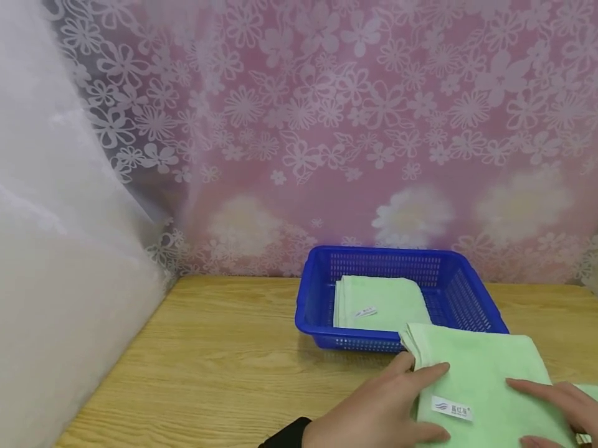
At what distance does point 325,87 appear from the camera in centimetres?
50.5

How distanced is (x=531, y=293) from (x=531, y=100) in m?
0.48

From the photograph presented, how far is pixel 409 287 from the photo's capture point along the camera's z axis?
0.63 meters

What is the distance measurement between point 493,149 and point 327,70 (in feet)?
1.11

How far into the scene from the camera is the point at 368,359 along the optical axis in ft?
1.82

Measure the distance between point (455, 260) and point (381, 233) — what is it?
0.583 ft

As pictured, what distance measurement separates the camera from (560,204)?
57.3 cm

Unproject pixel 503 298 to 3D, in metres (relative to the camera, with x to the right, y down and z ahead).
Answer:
(0.466, 0.189, 0.654)

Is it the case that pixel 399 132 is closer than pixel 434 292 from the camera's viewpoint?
Yes

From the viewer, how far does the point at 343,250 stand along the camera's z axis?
27.36 inches

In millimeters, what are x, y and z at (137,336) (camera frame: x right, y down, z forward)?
(-328, 253, 632)

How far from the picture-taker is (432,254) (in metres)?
0.66

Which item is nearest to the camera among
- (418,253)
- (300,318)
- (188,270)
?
(300,318)

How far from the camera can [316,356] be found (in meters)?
0.56

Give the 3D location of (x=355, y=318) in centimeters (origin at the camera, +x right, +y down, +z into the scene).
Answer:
(11.0, 20.6, 58.0)

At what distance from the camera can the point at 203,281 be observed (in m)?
0.78

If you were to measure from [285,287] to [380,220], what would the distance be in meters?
0.30

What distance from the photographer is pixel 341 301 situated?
24.94 inches

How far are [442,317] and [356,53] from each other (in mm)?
578

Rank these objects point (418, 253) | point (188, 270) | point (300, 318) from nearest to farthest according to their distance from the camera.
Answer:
1. point (300, 318)
2. point (418, 253)
3. point (188, 270)

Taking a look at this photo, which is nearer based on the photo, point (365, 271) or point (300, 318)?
point (300, 318)

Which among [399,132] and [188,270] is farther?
[188,270]

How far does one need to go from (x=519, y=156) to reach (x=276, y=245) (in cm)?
53.1
